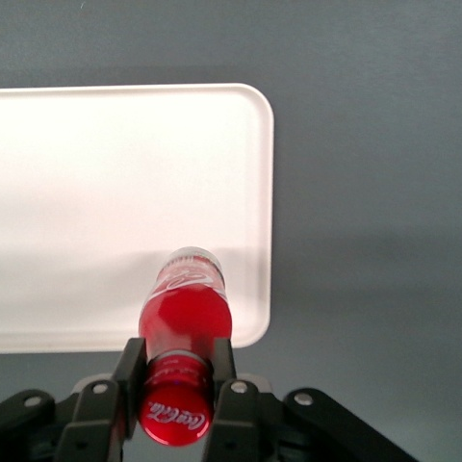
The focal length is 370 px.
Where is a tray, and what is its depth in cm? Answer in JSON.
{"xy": [40, 204], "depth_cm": 36.8}
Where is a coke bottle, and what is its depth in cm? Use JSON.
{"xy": [186, 312], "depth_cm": 18.1}
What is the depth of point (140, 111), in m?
0.352
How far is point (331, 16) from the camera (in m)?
0.341
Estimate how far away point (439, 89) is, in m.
0.357
